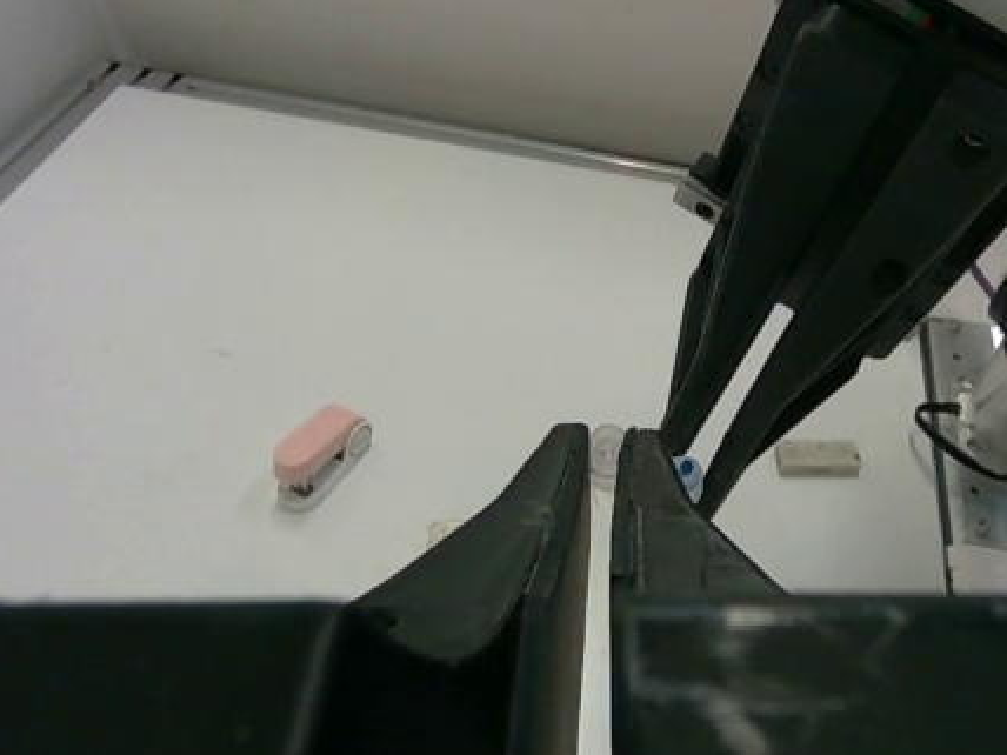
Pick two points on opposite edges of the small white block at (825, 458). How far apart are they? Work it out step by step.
Actual size ≈ 5.6 cm
Endpoints: (777, 458), (859, 458)
Size in pixels = 859 - 777 = 82 px
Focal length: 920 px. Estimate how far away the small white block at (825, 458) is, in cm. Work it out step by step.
Depth = focal length × actual size / size in pixels = 920 × 5.6 / 82 = 62.8 cm
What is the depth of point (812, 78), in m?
0.192
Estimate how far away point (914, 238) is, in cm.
19.8
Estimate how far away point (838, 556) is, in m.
0.560
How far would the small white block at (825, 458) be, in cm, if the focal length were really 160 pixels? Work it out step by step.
Depth = focal length × actual size / size in pixels = 160 × 5.6 / 82 = 10.9 cm
